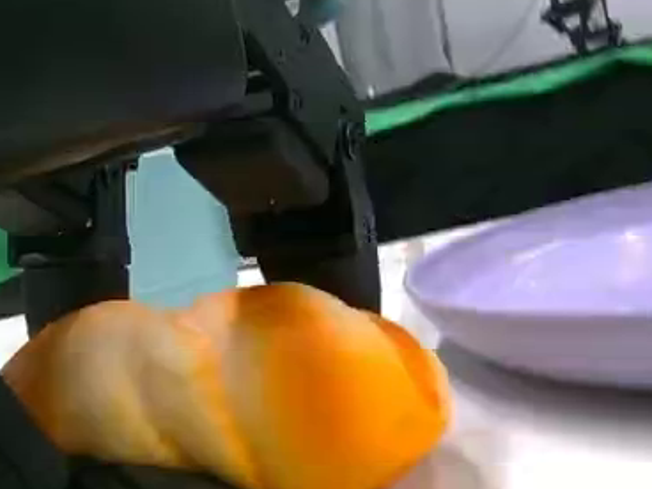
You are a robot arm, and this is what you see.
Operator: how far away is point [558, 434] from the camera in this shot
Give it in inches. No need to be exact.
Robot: 6 inches
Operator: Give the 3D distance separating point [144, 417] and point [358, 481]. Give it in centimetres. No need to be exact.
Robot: 4 centimetres
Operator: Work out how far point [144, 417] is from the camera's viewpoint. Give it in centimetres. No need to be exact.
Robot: 10 centimetres
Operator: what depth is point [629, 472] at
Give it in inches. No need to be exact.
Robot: 5 inches
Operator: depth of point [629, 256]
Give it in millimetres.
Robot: 282 millimetres
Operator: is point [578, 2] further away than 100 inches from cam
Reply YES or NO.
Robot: NO
